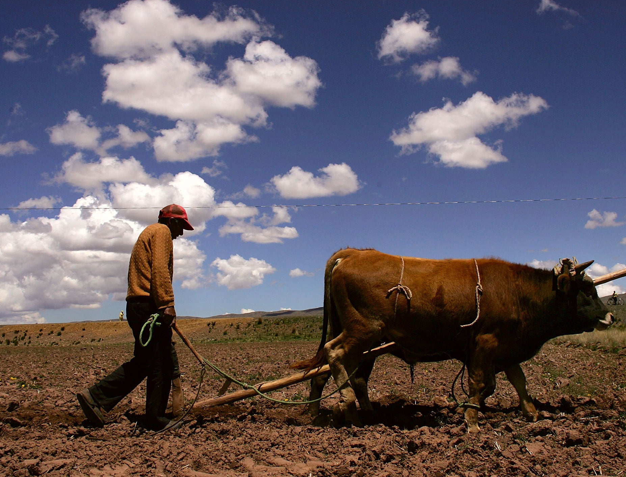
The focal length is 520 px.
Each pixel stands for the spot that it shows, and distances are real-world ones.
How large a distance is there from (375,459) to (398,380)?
5.58m

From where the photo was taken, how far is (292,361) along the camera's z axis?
14614mm

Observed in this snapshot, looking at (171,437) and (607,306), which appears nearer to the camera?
(171,437)

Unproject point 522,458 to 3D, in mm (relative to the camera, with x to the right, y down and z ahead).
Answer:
(1732, 1822, 4282)

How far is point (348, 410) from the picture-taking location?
5950 millimetres

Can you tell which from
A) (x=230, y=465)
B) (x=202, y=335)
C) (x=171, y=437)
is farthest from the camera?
(x=202, y=335)

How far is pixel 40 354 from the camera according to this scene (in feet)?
66.0

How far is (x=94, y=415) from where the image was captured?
5.66m

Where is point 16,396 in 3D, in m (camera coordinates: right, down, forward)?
(-4.42, 2.36, 7.88)

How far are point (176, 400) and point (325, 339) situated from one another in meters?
2.07

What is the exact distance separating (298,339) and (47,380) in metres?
20.8

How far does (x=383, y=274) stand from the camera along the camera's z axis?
6.19 m

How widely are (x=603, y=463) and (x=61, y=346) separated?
102ft

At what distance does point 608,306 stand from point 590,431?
2.65 m

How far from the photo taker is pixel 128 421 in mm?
5940

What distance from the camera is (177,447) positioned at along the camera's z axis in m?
4.95

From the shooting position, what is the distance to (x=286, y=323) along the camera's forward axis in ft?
171

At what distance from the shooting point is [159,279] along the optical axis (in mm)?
5760

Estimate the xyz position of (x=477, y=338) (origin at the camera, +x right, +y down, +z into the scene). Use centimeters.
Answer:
(196, 119, 618)

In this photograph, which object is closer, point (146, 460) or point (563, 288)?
point (146, 460)

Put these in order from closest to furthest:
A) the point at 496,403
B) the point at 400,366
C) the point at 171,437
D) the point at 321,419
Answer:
1. the point at 171,437
2. the point at 321,419
3. the point at 496,403
4. the point at 400,366

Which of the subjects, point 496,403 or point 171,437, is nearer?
point 171,437

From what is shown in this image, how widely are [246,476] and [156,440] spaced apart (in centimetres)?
149
